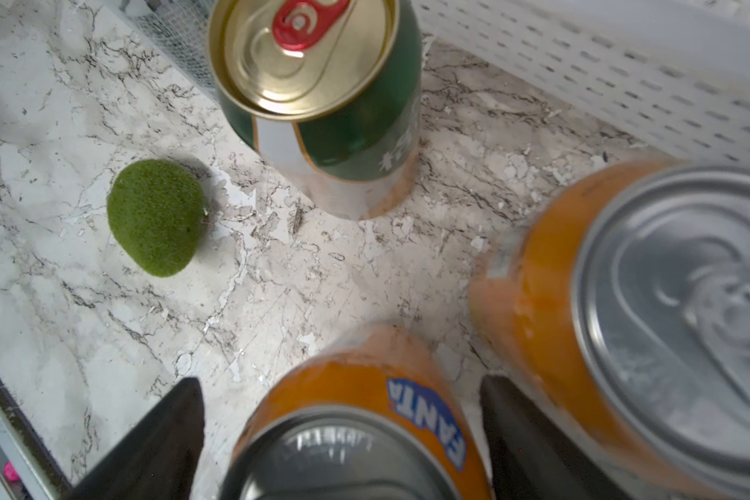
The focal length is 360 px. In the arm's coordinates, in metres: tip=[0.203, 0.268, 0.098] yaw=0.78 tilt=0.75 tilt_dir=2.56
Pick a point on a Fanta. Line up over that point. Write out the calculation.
Fanta: at (372, 412)
Where the gripper would land: (335, 402)
Offset right in the picture ≈ 0.013 m
Offset up in the picture ≈ 0.004 m
Picture right, in the arm's axes = (cos(yaw), sin(yaw)) = (cos(0.78), sin(0.78)) = (0.711, 0.703)
Picture up, in the arm's axes = (-sin(yaw), cos(yaw)) = (-0.703, 0.711)
Move = offset right · picture right + offset up · picture up = 0.013 · (0.711, 0.703) + 0.004 · (-0.703, 0.711) = (0.006, 0.012) m
New position = tip + move = (0.203, 0.268) + (0.006, 0.012) = (0.209, 0.280) m
Length of the move = √(0.006² + 0.012²) = 0.013 m
Lined up to begin with (within 0.02 m)? 0.013 < 0.02, so yes
